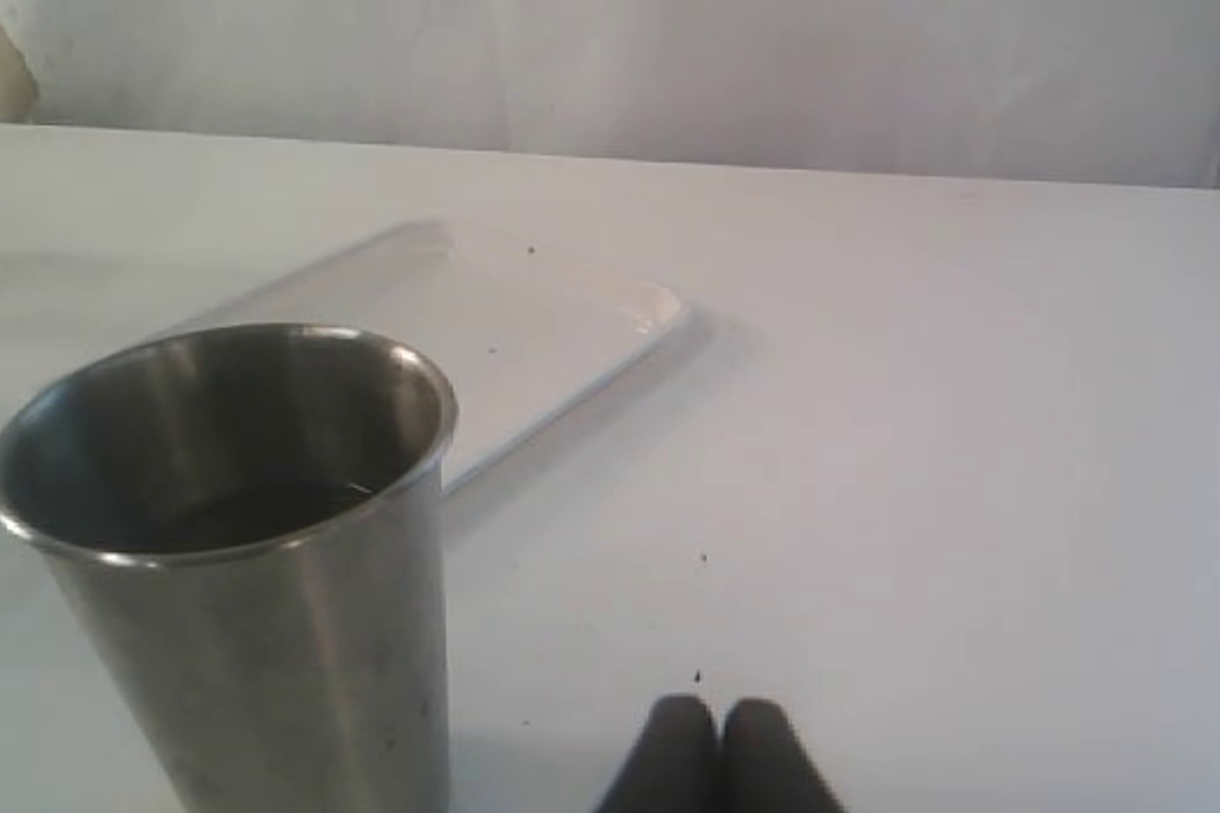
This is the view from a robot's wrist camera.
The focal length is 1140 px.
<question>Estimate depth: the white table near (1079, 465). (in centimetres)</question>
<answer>45.5 cm</answer>
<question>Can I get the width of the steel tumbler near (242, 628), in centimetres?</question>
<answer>7.8 cm</answer>
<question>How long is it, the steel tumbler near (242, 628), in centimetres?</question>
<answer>13.6 cm</answer>
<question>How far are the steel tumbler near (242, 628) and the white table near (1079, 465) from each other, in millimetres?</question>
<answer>335 mm</answer>
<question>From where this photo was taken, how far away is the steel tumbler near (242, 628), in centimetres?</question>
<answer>22.0 cm</answer>
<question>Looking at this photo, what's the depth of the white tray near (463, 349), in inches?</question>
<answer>21.0 in</answer>
